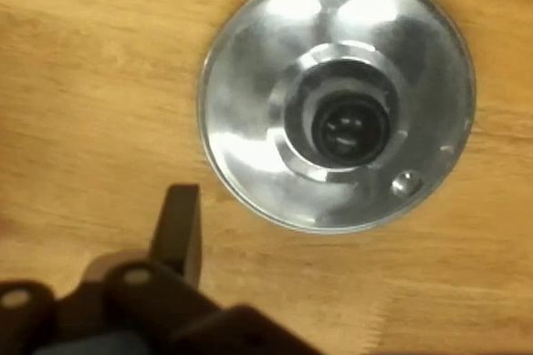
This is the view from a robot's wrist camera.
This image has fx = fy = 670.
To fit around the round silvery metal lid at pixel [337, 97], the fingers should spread 10cm.
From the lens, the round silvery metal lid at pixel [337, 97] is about 23cm away.
